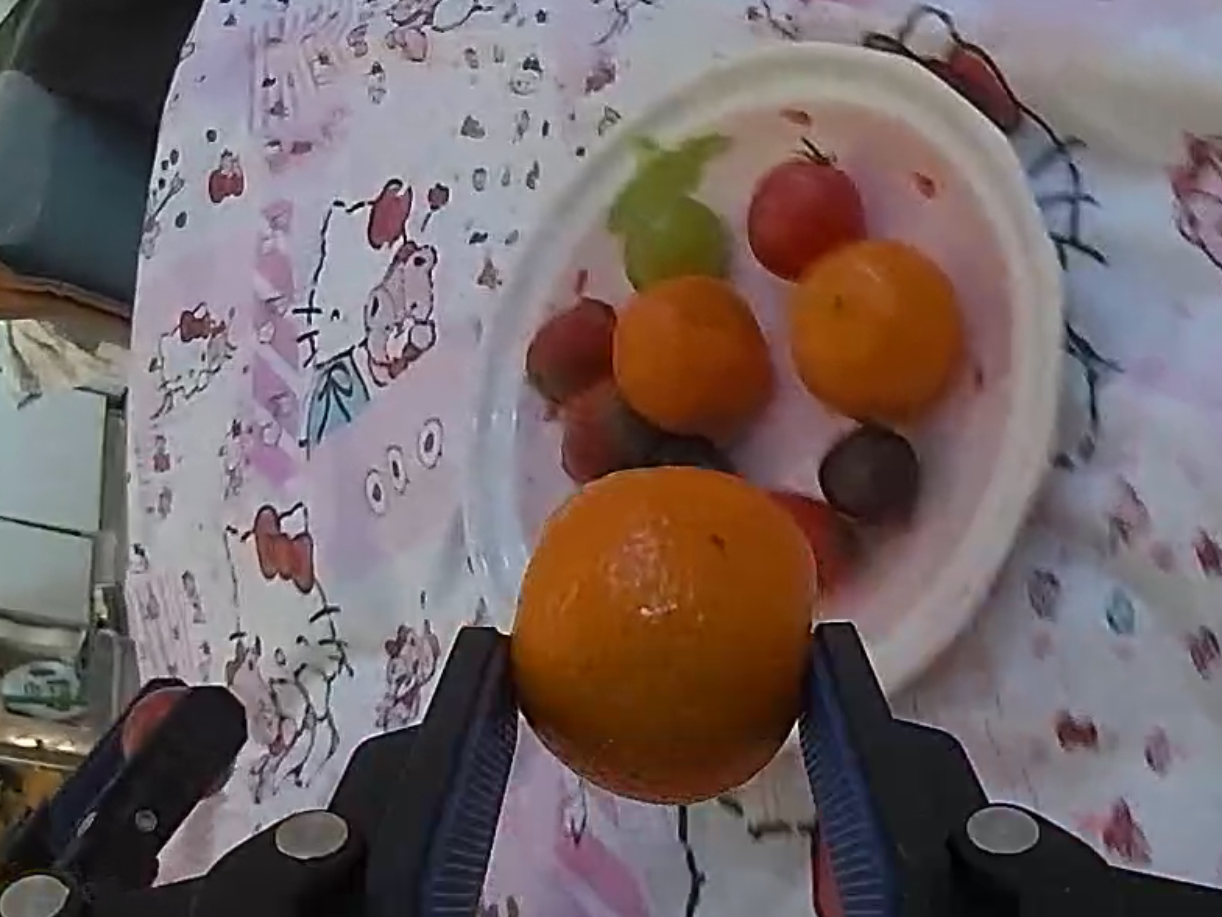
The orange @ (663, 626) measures 35 millimetres across.
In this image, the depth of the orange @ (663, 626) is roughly 107 millimetres.
